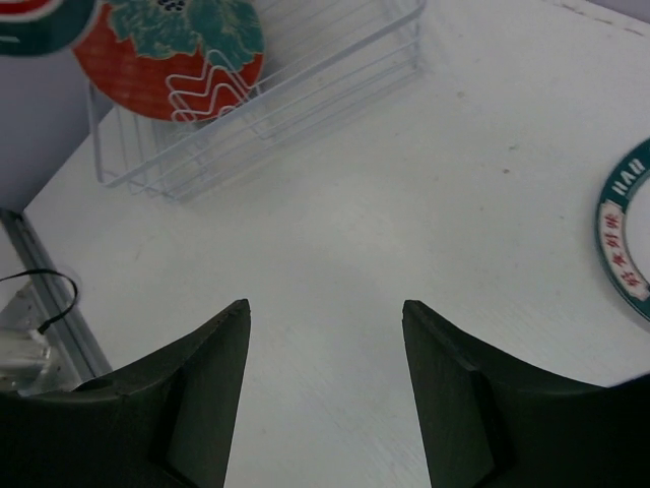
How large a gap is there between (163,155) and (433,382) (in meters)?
0.401

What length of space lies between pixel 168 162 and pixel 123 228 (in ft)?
0.377

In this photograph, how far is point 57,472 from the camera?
49mm

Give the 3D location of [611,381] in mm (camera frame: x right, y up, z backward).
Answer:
(234, -112, -328)

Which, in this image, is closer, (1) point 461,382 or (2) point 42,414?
(2) point 42,414

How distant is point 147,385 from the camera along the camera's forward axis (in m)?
0.072

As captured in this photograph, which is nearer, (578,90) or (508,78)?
(578,90)

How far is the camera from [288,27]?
568 millimetres

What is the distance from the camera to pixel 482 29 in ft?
1.516

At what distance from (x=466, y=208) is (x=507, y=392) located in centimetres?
37.0

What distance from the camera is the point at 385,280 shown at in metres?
0.419

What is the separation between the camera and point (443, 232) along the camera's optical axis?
1.352ft

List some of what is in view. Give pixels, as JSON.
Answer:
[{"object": "rack", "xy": [264, 113]}]

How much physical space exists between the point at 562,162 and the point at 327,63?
278mm

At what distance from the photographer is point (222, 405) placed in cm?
11.1

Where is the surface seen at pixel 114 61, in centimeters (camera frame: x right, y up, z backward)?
(-25.4, 21.8, -46.5)

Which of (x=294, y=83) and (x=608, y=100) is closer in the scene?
(x=608, y=100)

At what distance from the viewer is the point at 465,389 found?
3.21 inches
